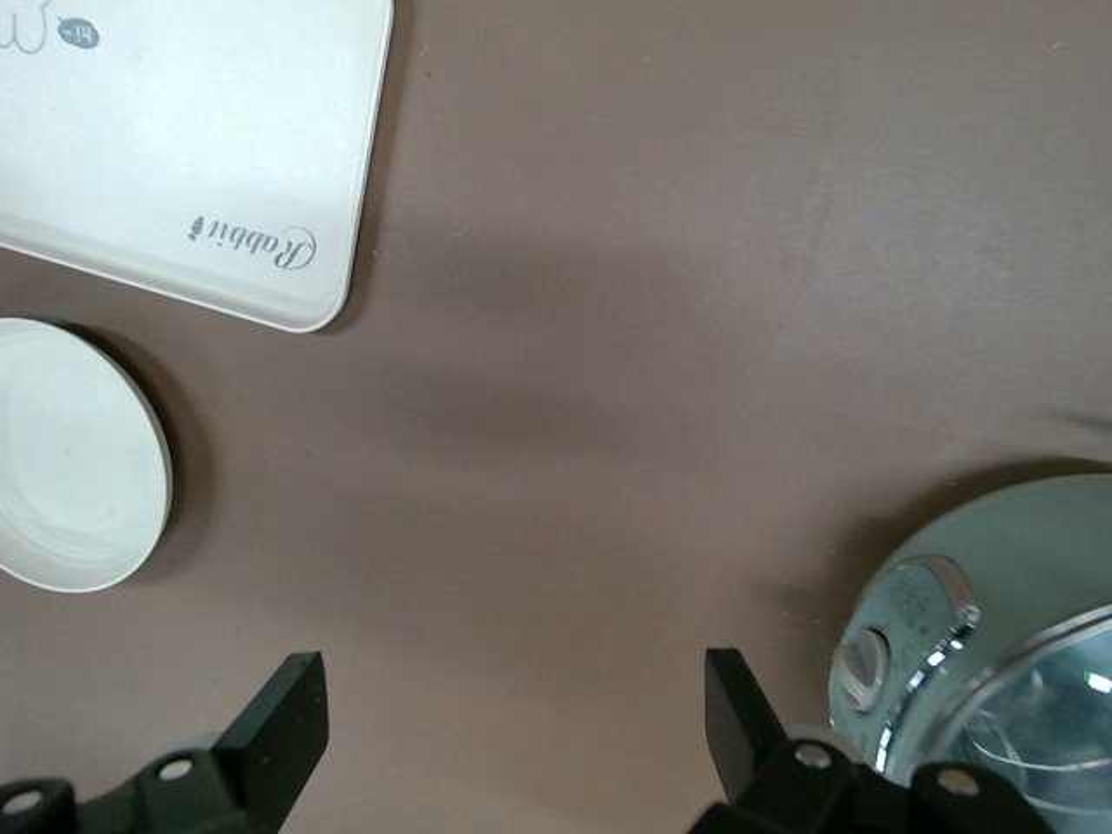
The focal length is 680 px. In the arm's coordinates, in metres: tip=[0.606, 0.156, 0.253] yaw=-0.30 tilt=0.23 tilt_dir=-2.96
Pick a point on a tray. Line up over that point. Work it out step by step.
Tray: pixel (186, 139)
Going straight down, the gripper lands at: (625, 426)
Gap right in the image ≈ -0.273 m
Gap up in the image ≈ 0.174 m
Image right, in the arm's axes = (cos(yaw), sin(yaw)) = (cos(-0.30), sin(-0.30)) = (0.955, -0.296)
Image up, in the arm's axes = (-sin(yaw), cos(yaw)) = (0.296, 0.955)
Move = gap right · image right + gap up · image up = -0.273 · (0.955, -0.296) + 0.174 · (0.296, 0.955) = (-0.209, 0.247) m
Goal = tip + move = (0.606, 0.156) + (-0.209, 0.247) = (0.397, 0.403) m
Distance to move = √((-0.209)² + 0.247²) = 0.324 m
Already lined up (within 0.02 m)? 0.324 ≥ 0.02, so no
